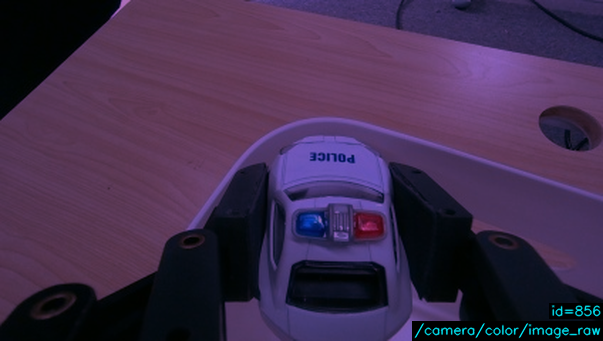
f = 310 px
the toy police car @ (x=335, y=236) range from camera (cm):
7.5
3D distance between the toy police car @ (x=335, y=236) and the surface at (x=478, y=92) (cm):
29.6
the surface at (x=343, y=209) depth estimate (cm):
7.8
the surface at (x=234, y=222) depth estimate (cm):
7.1
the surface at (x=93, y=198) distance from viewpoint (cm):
28.3
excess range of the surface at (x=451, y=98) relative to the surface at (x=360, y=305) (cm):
22.8
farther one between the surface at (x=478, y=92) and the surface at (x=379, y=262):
surface at (x=478, y=92)
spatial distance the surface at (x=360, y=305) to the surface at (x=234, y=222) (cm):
3.6
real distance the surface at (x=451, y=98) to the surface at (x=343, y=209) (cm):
27.3
